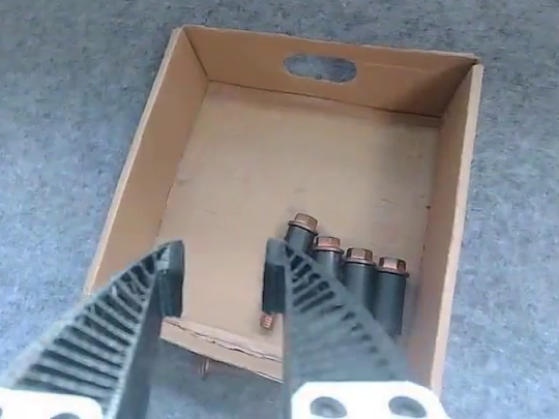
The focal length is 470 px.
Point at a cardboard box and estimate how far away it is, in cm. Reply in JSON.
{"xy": [245, 144], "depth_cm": 35.0}
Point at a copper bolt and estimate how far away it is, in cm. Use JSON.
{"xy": [388, 264], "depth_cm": 28.9}
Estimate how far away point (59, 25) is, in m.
0.442
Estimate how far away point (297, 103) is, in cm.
35.1
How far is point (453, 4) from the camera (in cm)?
34.8
